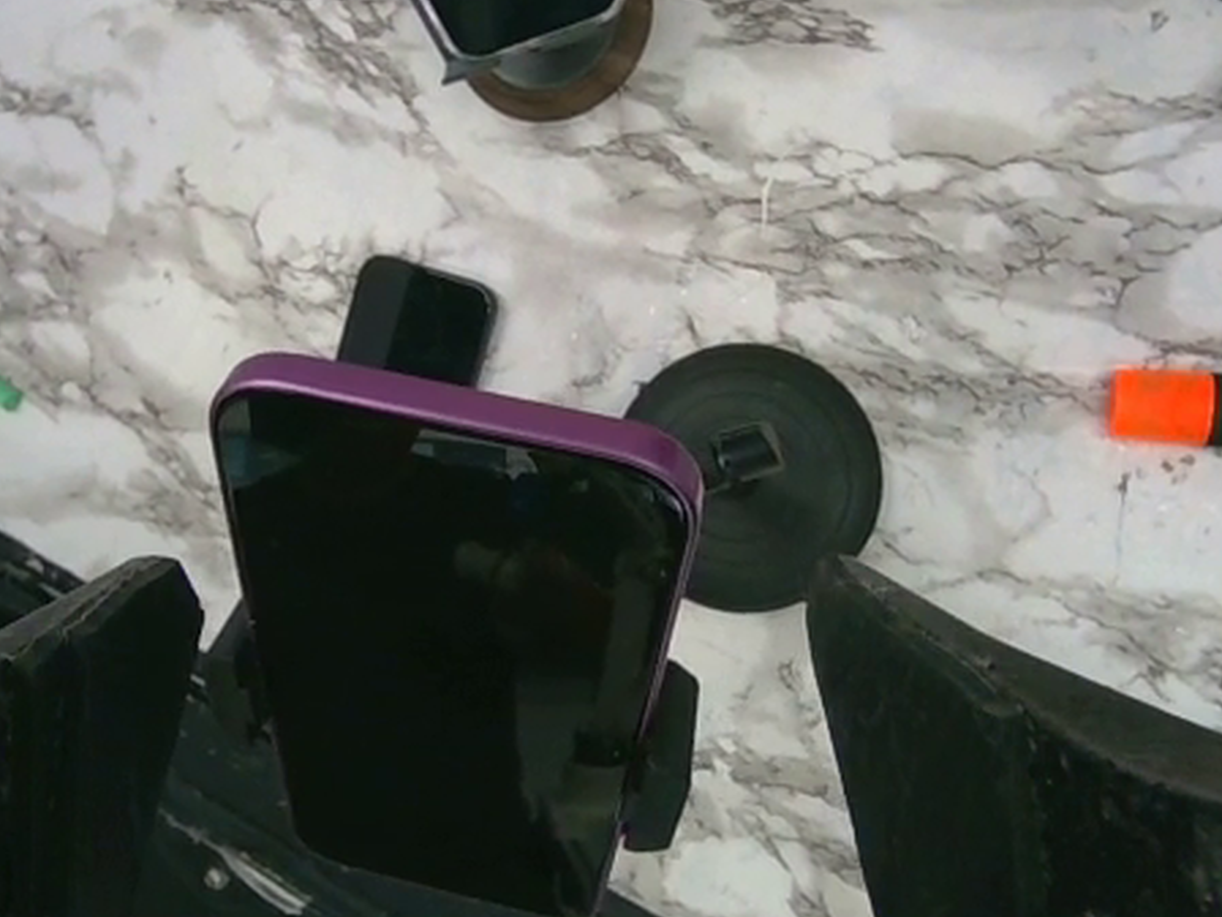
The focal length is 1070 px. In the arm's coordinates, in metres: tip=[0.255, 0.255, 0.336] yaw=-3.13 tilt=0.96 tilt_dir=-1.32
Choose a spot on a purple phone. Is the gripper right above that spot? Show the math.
Purple phone: pixel (464, 559)
Where the gripper would land: (511, 579)
Offset right in the image ≈ -0.007 m
Offset up in the image ≈ 0.003 m
Image right, in the arm's axes = (cos(yaw), sin(yaw)) = (cos(-3.13), sin(-3.13)) = (-1.000, -0.012)
Image up, in the arm's axes = (-sin(yaw), cos(yaw)) = (0.012, -1.000)
Move = offset right * image right + offset up * image up = -0.007 * (-1.000, -0.012) + 0.003 * (0.012, -1.000) = (0.007, -0.003) m
Goal = tip + move = (0.255, 0.255) + (0.007, -0.003) = (0.262, 0.252) m
Distance to move = sqrt(0.007^2 + (-0.003)^2) = 0.008 m
Lined up (within 0.02 m)? 0.008 < 0.02, so yes
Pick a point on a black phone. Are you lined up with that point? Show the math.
Black phone: pixel (415, 319)
Where the gripper would land: (511, 579)
Offset right in the image ≈ -0.157 m
Offset up in the image ≈ 0.095 m
Image right, in the arm's axes = (cos(yaw), sin(yaw)) = (cos(-3.13), sin(-3.13)) = (-1.000, -0.012)
Image up, in the arm's axes = (-sin(yaw), cos(yaw)) = (0.012, -1.000)
Move = offset right * image right + offset up * image up = -0.157 * (-1.000, -0.012) + 0.095 * (0.012, -1.000) = (0.158, -0.093) m
Goal = tip + move = (0.255, 0.255) + (0.158, -0.093) = (0.413, 0.162) m
Distance to move = sqrt(0.158^2 + (-0.093)^2) = 0.183 m
Lined up (within 0.02 m)? 0.183 >= 0.02, so no
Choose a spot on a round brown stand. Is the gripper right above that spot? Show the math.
Round brown stand: pixel (562, 82)
Where the gripper would land: (511, 579)
Offset right in the image ≈ -0.083 m, ignoring height (the point only appears right of the landing spot because of the viewpoint)
Offset up in the image ≈ 0.195 m
Image right, in the arm's axes = (cos(yaw), sin(yaw)) = (cos(-3.13), sin(-3.13)) = (-1.000, -0.012)
Image up, in the arm's axes = (-sin(yaw), cos(yaw)) = (0.012, -1.000)
Move = offset right * image right + offset up * image up = -0.083 * (-1.000, -0.012) + 0.195 * (0.012, -1.000) = (0.085, -0.194) m
Goal = tip + move = (0.255, 0.255) + (0.085, -0.194) = (0.340, 0.061) m
Distance to move = sqrt(0.085^2 + (-0.194)^2) = 0.212 m
Lined up (within 0.02 m)? 0.212 >= 0.02, so no
